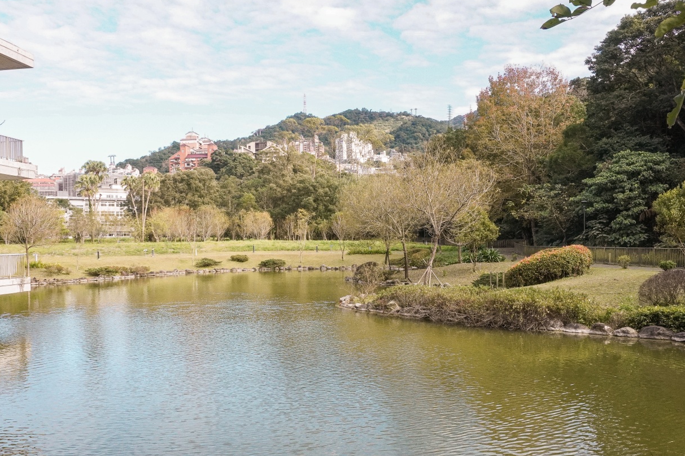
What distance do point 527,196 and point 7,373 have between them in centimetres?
3512

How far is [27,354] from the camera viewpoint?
14.6 meters

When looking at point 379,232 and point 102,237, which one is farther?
point 102,237

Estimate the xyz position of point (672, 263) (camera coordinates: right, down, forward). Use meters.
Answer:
(13.31, 1.42, 23.86)

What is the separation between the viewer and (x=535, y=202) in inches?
1463

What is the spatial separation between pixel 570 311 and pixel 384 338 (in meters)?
5.50

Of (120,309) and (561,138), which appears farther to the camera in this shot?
(561,138)

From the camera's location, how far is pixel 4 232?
40.8 metres

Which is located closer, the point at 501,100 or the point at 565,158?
the point at 565,158

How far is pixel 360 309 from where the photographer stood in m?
22.3

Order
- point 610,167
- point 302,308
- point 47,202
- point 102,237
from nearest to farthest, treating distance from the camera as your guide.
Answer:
1. point 302,308
2. point 610,167
3. point 47,202
4. point 102,237

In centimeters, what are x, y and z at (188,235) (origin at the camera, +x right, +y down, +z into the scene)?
(-1453, 70, 5599)

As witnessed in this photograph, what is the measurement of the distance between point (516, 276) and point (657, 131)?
17781 millimetres

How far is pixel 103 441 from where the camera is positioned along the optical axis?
27.4 feet

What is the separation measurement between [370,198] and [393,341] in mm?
18262

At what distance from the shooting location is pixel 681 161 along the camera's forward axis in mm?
31167

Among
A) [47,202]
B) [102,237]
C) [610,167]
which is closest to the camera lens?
[610,167]

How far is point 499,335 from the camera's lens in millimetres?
16769

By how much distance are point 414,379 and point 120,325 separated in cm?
1141

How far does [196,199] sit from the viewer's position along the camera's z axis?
71.9 metres

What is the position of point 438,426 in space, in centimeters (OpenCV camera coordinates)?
(143, 297, 883)

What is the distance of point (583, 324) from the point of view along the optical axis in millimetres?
16990

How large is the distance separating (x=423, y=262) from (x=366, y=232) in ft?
16.9
